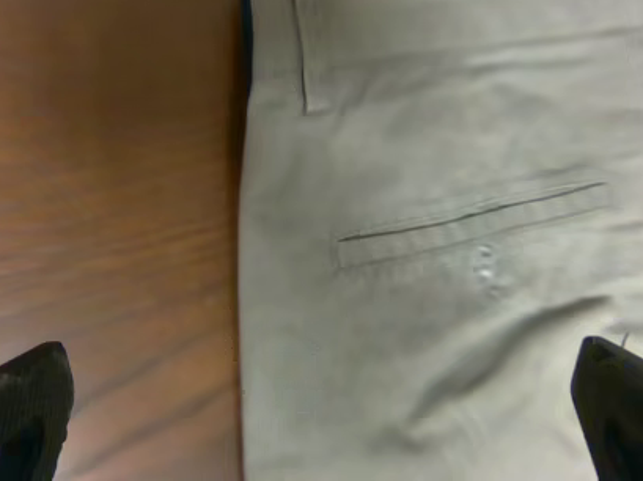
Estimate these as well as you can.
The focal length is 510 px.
Query: Robot, how far forward along the gripper's axis is the khaki shorts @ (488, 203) from your fingertips? Roughly is fine.
Result: about 13 cm
Query: Which way should I jog the tool to line it up with the khaki shorts, left or right?
Result: right
